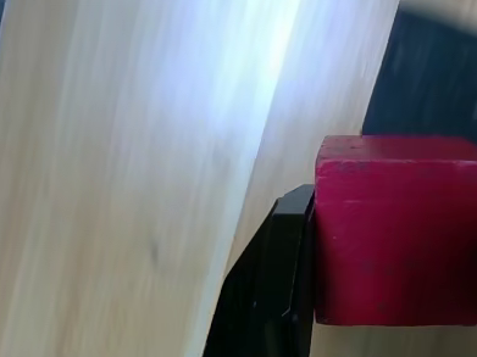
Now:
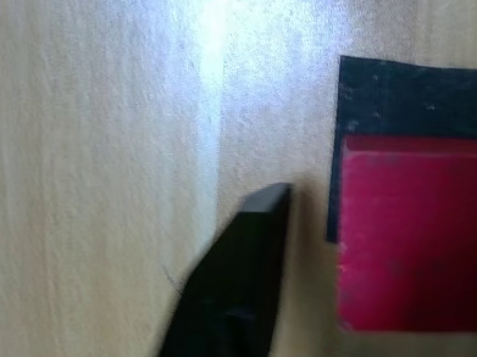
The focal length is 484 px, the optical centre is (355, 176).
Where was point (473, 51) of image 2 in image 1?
out of view
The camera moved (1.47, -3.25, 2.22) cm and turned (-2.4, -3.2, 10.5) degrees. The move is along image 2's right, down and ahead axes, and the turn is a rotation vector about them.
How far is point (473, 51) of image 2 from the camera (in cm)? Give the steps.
In image 1: out of view, so can't triangulate
Depth: about 12.8 cm
